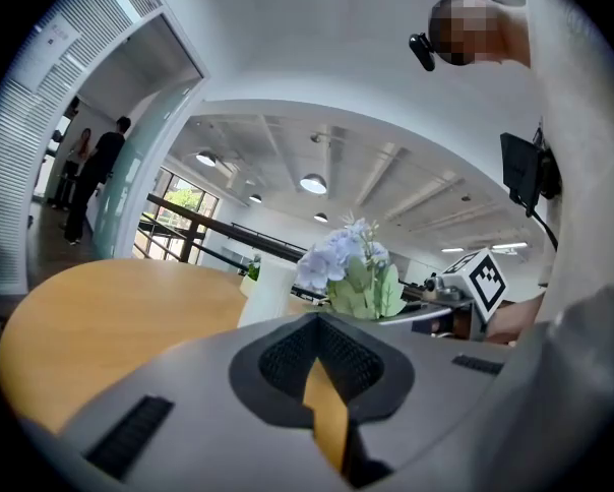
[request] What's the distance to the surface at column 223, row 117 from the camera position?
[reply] Maybe 2.61m.
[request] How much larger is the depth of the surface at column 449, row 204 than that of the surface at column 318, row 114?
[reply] It's 2.22m deeper.
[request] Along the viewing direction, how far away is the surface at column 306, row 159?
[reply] The surface at column 306, row 159 sits about 3.89m away.
